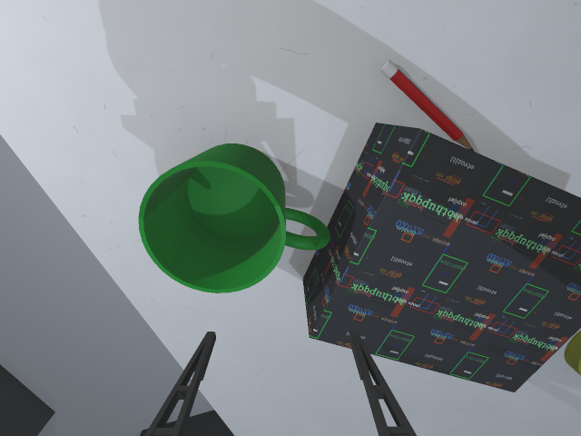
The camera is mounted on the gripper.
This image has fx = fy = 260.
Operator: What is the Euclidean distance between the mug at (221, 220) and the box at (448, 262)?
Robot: 0.187 m
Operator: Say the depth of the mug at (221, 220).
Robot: 0.245 m
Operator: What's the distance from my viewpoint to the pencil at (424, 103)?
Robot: 0.207 m
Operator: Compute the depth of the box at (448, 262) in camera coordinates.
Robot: 0.180 m
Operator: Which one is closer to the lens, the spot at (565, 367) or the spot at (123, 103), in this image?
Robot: The spot at (123, 103)
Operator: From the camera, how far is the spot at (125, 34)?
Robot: 0.192 m
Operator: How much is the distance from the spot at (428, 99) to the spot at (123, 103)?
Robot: 0.242 m
